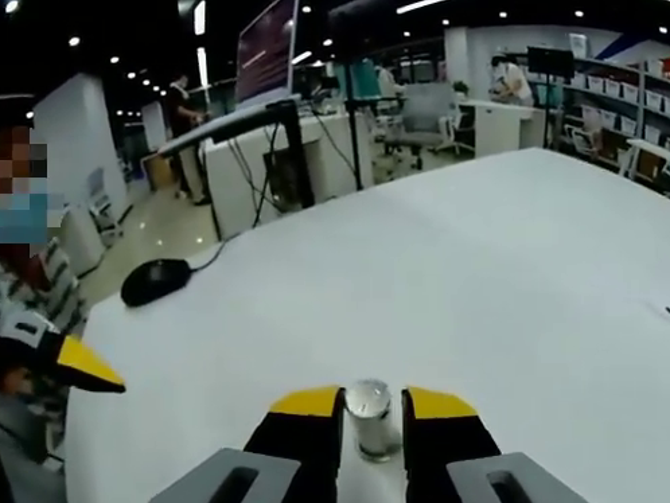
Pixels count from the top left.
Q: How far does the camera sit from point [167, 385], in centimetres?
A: 19.3 centimetres or so.
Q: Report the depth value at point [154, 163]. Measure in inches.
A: 161.1 inches from the camera.
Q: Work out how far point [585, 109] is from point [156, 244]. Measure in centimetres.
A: roughly 578.7 centimetres
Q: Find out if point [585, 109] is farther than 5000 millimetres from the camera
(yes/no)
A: no
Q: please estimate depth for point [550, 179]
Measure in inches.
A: Roughly 18.3 inches.
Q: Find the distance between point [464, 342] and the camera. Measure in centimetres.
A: About 19.2 centimetres.
